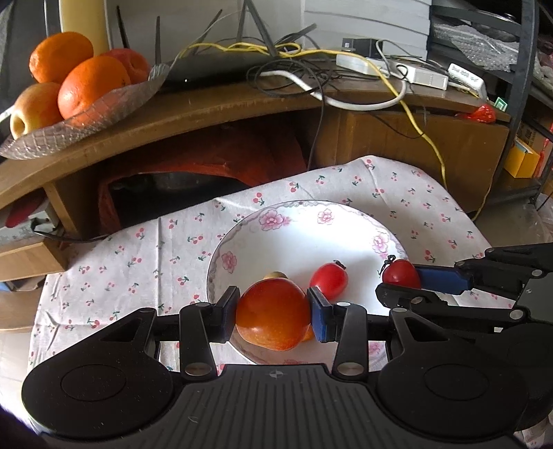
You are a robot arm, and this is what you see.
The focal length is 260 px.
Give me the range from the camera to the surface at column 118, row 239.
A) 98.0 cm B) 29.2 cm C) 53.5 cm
B) 29.2 cm
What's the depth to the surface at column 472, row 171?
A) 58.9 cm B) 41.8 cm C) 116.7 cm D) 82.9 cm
B) 41.8 cm
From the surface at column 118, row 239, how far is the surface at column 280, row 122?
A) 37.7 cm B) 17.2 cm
A) 37.7 cm
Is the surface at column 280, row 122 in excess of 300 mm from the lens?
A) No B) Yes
B) Yes
